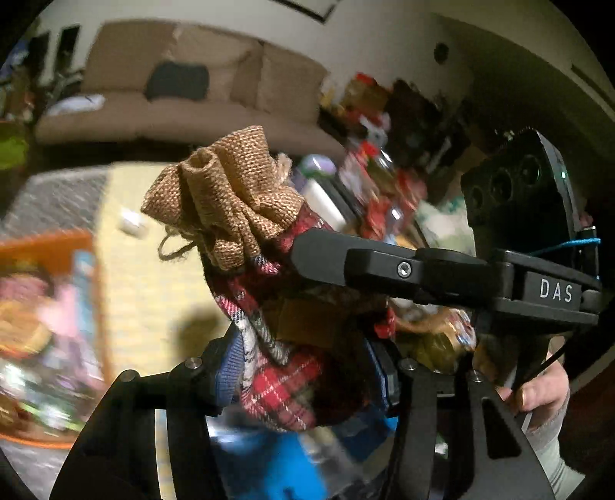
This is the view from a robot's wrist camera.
The distance from the camera to the spot at pixel (282, 456) comes out to 0.21m.
The spot at pixel (326, 213) has a depth from the camera of 0.63m.
The spot at pixel (180, 370) lies at roughly 0.07m from the camera.
From where the picture was taken, the spot at pixel (256, 83) is about 1.28m away.
In this image, the depth of the spot at pixel (217, 367) is roughly 0.08m.
